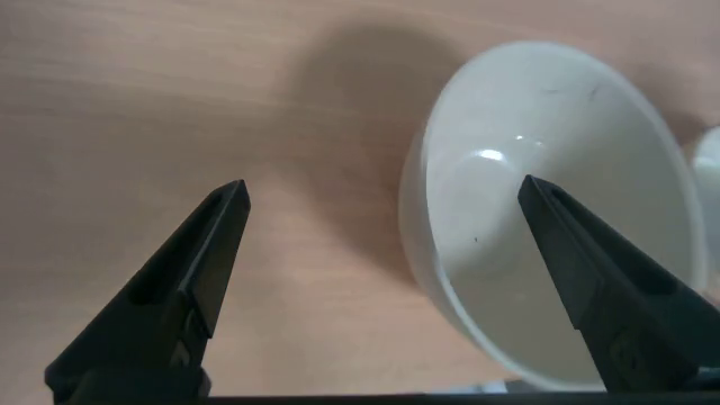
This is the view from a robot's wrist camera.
Input: Would point column 286, row 89 be more than 30 cm from the camera in this shot?
Output: No.
Input: Distance, point column 144, row 97 to point column 309, row 294?
Output: About 11 cm.
Input: Kindly provide the distance between point column 286, row 89 and point column 174, row 70.
Output: About 5 cm.
Input: Tell me the distance between the camera and point column 174, row 70.
Output: About 17 cm.
Input: How far from the camera would you say point column 144, row 97 is?
Output: About 16 cm.
Input: which is nearer, point column 91, row 152 or point column 644, row 44
Output: Point column 91, row 152.
